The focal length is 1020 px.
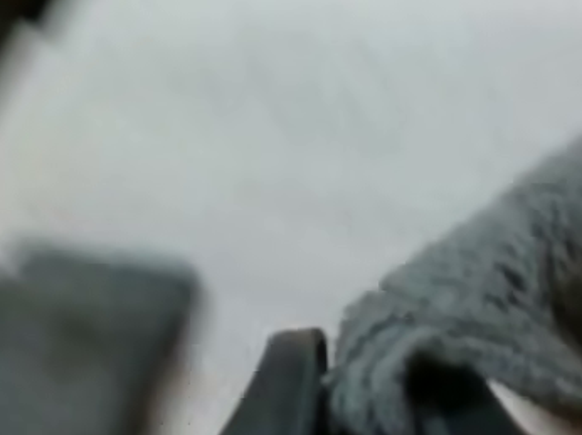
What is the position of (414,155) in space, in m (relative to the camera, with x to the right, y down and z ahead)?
(0.057, -0.029, 0.473)

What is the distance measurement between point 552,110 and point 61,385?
0.820 feet

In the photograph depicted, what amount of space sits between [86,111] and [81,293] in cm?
12.9

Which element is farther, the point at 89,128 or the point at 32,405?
the point at 89,128

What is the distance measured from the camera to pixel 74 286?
0.515 m

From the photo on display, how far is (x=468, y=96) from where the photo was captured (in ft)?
1.546

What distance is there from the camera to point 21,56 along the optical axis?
64.1cm

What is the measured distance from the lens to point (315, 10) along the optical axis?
1.769ft

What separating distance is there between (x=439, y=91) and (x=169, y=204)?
6.02 inches

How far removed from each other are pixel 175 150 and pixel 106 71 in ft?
0.280

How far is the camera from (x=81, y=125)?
59.0 centimetres

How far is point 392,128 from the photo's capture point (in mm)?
485

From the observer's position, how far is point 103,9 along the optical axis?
622mm

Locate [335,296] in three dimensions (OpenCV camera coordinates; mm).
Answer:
(20, 36, 462)

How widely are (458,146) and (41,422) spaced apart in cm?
22.0

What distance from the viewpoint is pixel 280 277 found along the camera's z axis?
1.577ft

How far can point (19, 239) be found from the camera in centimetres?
57.6

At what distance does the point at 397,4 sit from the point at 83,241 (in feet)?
0.682

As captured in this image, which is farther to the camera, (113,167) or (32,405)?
(113,167)

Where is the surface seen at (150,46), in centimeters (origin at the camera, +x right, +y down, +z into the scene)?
(-8.1, -9.9, 58.8)

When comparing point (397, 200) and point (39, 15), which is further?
point (39, 15)
